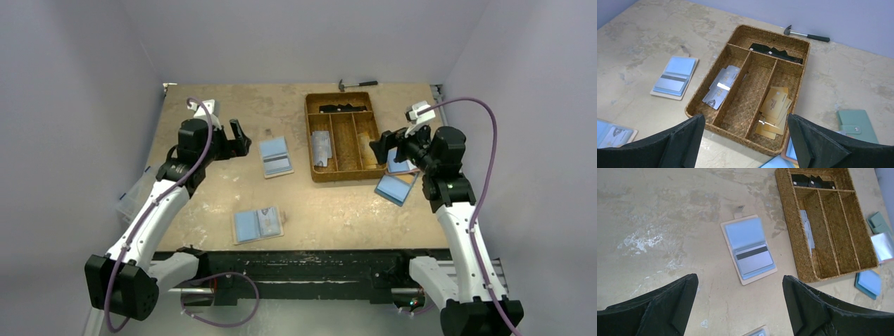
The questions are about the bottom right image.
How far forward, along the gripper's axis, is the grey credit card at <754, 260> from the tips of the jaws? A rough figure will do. around 15 cm
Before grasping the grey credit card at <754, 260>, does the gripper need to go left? no
